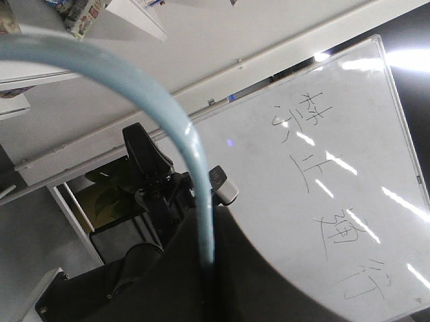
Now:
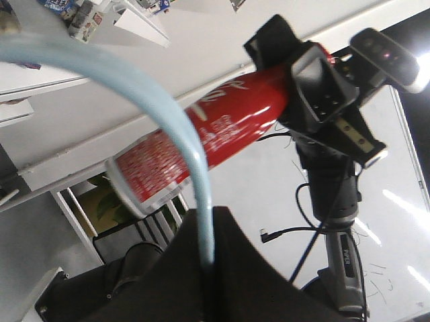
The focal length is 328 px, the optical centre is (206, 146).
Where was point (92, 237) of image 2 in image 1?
[89, 233]
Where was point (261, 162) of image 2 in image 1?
[258, 156]
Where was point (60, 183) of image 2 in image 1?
[56, 178]
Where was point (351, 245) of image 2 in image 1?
moved
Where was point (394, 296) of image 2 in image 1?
[392, 292]
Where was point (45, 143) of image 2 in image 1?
[41, 139]
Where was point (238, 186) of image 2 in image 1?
[235, 181]
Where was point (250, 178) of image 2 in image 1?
[248, 173]
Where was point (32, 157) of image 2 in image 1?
[29, 153]
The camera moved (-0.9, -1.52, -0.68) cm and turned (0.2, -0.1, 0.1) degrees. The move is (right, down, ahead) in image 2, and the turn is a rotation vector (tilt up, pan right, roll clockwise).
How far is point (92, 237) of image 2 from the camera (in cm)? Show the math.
Same point in image 1: (89, 233)
Lens distortion: small
Corrected for the turn = (89, 233) rotated by (-0.2, 0.1, -0.1) degrees = (90, 234)
Disparity in y = 234 - 237 = -3 px, too small to triangulate
Estimated depth: about 130.6 cm
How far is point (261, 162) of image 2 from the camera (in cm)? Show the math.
Same point in image 1: (258, 156)
Lens distortion: small
Corrected for the turn = (258, 156) rotated by (-0.2, 0.1, -0.1) degrees = (259, 157)
Disparity in y = 157 - 162 = -5 px, too small to triangulate
Estimated depth: about 121.3 cm
